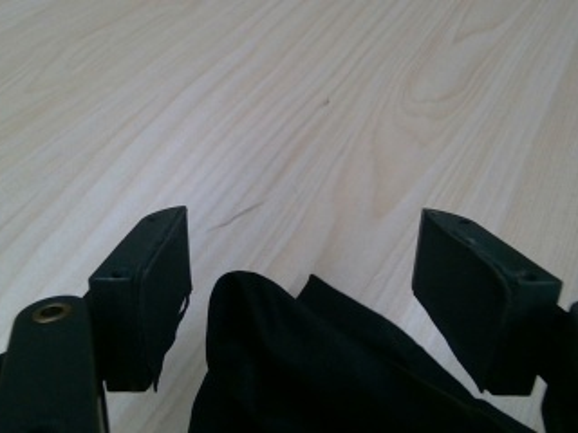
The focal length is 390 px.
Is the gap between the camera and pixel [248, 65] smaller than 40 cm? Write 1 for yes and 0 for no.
1
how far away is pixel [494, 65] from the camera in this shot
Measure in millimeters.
Roughly 260 mm.
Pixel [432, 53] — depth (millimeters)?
Roughly 259 mm.
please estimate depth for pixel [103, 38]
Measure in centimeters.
Roughly 23.0 cm.
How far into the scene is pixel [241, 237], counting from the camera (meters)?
Roughly 0.177 m.
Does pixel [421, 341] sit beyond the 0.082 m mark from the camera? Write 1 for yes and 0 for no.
1
